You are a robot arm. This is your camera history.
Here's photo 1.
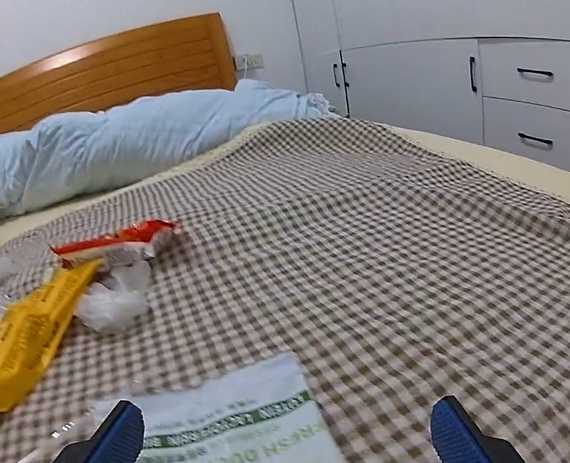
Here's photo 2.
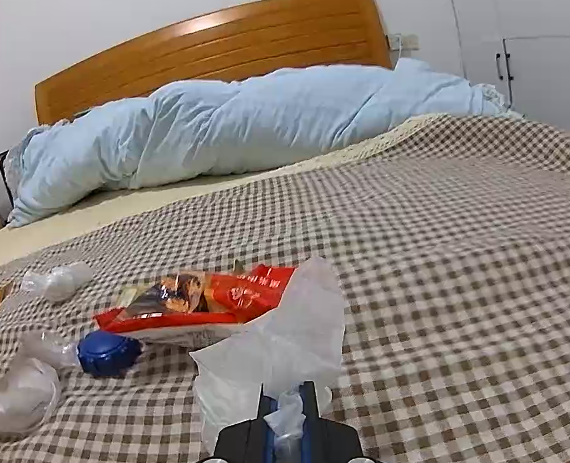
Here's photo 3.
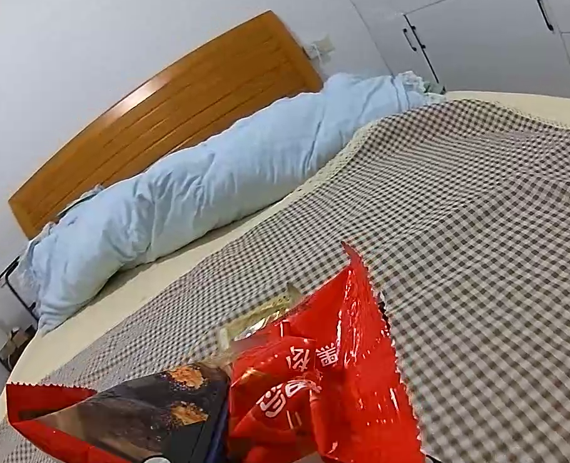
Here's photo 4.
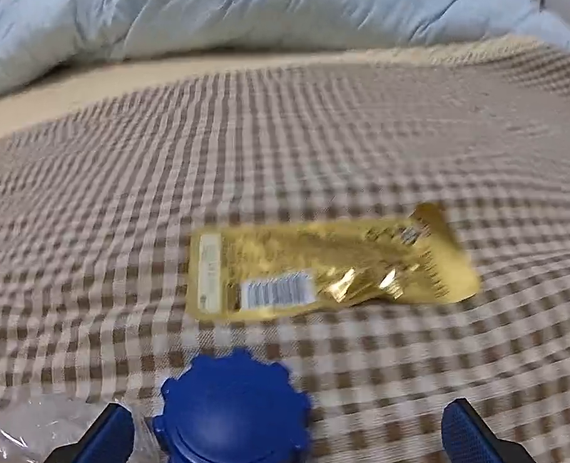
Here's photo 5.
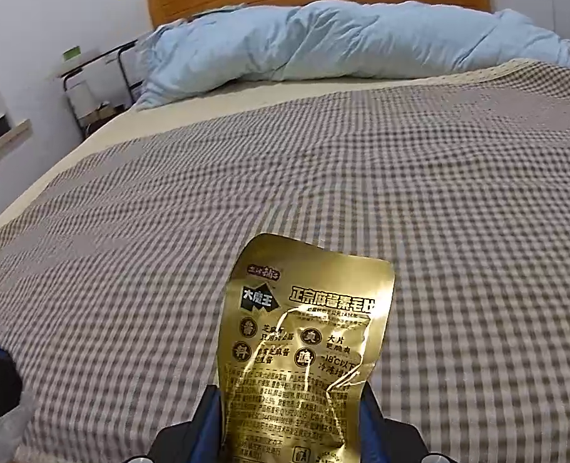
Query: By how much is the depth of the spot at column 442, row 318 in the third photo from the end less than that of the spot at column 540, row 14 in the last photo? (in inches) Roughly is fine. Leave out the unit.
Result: 47
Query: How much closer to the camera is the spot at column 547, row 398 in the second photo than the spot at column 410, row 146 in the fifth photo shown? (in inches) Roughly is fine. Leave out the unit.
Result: 15
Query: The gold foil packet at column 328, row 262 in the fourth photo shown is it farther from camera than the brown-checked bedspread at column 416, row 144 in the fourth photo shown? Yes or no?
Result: No
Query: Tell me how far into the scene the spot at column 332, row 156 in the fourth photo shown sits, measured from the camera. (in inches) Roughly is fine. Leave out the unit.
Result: 10
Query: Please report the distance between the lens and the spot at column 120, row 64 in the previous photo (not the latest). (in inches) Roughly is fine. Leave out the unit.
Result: 25
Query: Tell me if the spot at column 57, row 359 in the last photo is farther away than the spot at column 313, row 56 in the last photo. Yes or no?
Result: No
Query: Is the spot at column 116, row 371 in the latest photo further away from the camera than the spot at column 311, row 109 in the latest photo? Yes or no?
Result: No
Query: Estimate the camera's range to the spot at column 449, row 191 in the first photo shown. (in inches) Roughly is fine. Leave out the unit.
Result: 17
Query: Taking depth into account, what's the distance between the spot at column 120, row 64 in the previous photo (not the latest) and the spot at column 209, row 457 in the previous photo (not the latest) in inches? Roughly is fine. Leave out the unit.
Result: 29
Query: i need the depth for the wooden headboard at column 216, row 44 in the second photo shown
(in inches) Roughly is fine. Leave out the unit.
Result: 65
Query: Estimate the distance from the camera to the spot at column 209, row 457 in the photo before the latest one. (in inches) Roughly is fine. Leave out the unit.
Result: 4
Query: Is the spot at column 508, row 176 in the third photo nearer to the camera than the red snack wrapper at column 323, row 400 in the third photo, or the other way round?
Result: red snack wrapper at column 323, row 400 in the third photo
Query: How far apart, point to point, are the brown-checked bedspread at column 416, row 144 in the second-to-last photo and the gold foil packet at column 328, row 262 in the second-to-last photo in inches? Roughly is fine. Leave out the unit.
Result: 6
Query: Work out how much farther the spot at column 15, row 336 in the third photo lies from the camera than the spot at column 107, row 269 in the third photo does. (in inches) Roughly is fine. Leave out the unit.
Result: 22
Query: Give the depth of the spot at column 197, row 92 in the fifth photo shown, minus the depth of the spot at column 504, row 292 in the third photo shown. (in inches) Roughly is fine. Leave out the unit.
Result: 38
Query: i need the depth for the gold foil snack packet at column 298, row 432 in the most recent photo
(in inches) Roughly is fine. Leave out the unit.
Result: 4
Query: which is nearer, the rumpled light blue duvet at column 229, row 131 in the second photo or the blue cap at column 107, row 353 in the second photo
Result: blue cap
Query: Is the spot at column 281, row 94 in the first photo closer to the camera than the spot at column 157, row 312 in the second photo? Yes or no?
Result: No
